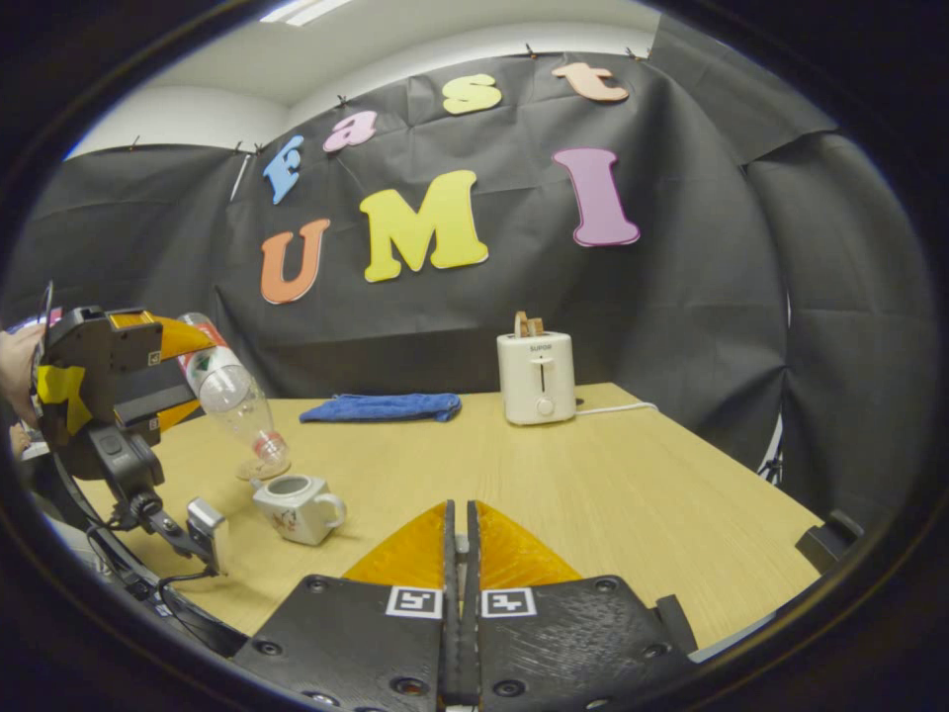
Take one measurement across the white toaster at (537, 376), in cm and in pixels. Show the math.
Physical span ≈ 12.3 cm
Edges: (500, 380), (573, 373)
Apparent span = √((573 - 500)² + (380 - 373)²) = 73 px
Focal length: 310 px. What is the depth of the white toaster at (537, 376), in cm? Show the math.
Depth = focal length · physical span / apparent span = 310 · 12.3 / 73 = 52.2 cm
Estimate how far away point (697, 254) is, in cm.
52.3
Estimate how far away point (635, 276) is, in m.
0.603
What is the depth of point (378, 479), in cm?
36.3
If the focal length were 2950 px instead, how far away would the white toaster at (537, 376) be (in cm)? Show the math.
Depth = focal length · physical span / apparent span = 2950 · 12.3 / 73 = 497.1 cm
